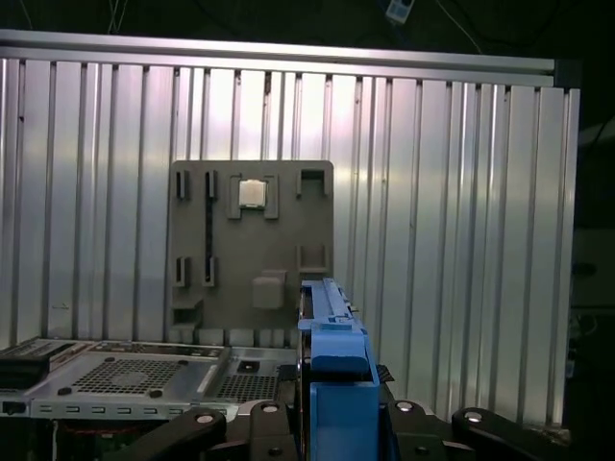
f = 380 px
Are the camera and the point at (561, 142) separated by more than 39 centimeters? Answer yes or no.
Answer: yes
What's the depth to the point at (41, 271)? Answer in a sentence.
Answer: The range from the camera to the point at (41, 271) is 49.1 centimeters.
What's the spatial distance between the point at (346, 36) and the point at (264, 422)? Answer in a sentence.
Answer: In the real scene, the point at (346, 36) and the point at (264, 422) are separated by 143.5 centimeters, point to point.
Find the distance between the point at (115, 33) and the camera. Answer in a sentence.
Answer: The range from the camera to the point at (115, 33) is 130.3 centimeters.
